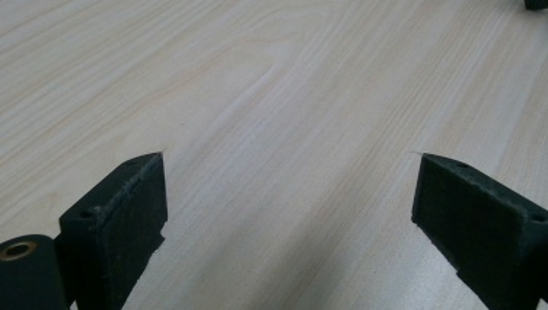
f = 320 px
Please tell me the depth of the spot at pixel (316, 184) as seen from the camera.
14.7 centimeters

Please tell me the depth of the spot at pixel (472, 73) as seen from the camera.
18.6 centimeters

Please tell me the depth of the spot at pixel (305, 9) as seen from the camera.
20.5 centimeters

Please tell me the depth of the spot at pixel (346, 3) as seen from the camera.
21.1 centimeters

